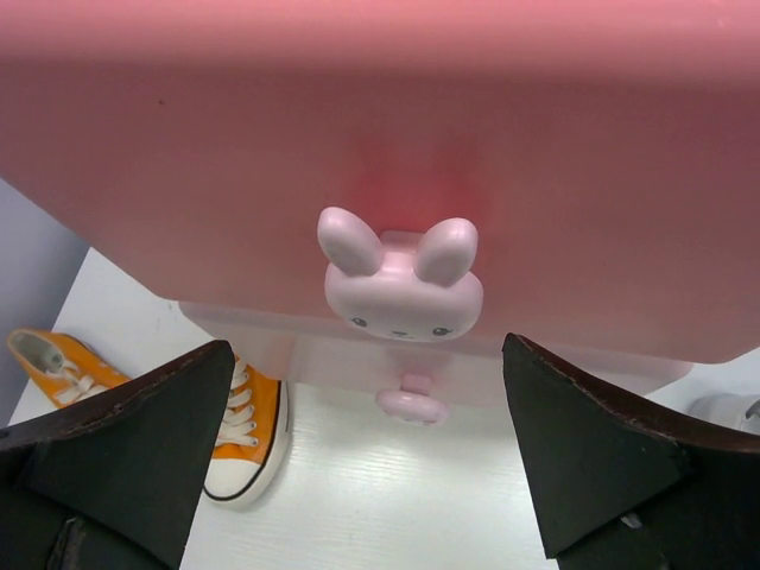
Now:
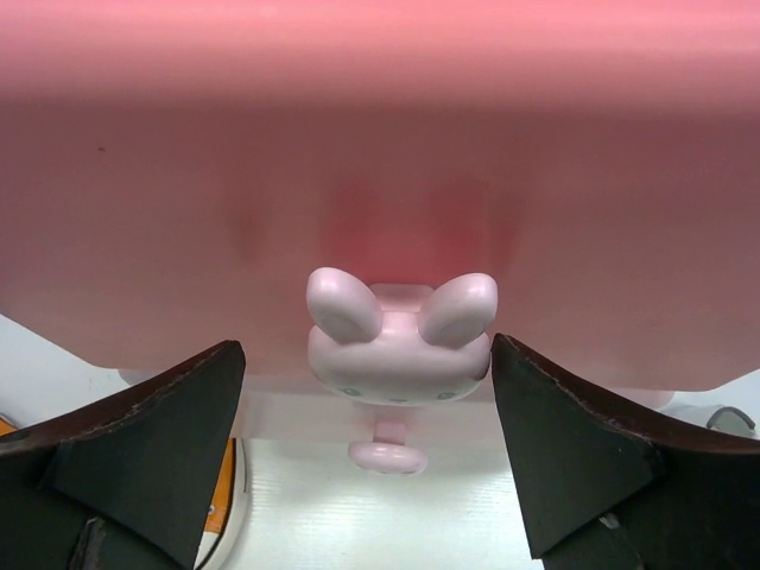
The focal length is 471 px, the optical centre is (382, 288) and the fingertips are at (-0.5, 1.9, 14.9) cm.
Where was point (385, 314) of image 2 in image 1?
[386, 252]
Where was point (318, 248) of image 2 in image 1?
[339, 197]
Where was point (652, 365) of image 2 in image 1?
[662, 335]
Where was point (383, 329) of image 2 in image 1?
[383, 266]
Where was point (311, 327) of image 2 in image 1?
[328, 263]
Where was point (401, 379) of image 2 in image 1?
[399, 311]
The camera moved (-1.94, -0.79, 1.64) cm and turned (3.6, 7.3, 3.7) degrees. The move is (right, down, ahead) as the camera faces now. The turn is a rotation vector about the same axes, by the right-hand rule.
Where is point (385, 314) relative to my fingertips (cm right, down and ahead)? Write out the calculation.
In image 1: (386, 252)
Lens distortion: small
Corrected for the turn = (386, 252) rotated by (-3.6, -7.3, -3.7) degrees = (324, 283)
Shift in x = 324 - 385 = -61 px
Pixels from centre = 324 - 382 = -58 px
Depth = (focal length × move right - pixels from centre × move ahead) / shift = (471 × (-1.94) - (-58) × 1.64) / (-61) = (-913.74 - (-95.12)) / (-61) = -818.62 / (-61) = 13.4 cm
Right of the camera = (x - centre x) × depth / focal length = (385 - 382) × 13.4 / 471 = 0.1 cm
Down from the camera = (y - centre y) × depth / focal length = (314 - 288) × 13.4 / 471 = 0.7 cm
Offset = (right, down, depth) - fingertips = (0.1, 0.7, 13.4) - (-0.5, 1.9, 14.9) = (0.6, -1.2, -1.5) cm
Between the fingers? no
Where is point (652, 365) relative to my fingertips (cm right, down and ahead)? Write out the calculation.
In image 1: (662, 335)
Lens distortion: small
Corrected for the turn = (662, 335) rotated by (-3.6, -7.3, -3.7) degrees = (591, 346)
Shift in x = 591 - 652 = -61 px
Pixels from centre = 591 - 382 = 209 px
Depth = (focal length × move right - pixels from centre × move ahead) / shift = (471 × (-1.94) - 209 × 1.64) / (-61) = (-913.74 - 342.76) / (-61) = -1256.5 / (-61) = 20.6 cm
Right of the camera = (x - centre x) × depth / focal length = (652 - 382) × 20.6 / 471 = 11.8 cm
Down from the camera = (y - centre y) × depth / focal length = (365 - 288) × 20.6 / 471 = 3.4 cm
Offset = (right, down, depth) - fingertips = (11.8, 3.4, 20.6) - (-0.5, 1.9, 14.9) = (12.3, 1.5, 5.7) cm
Between the fingers? no
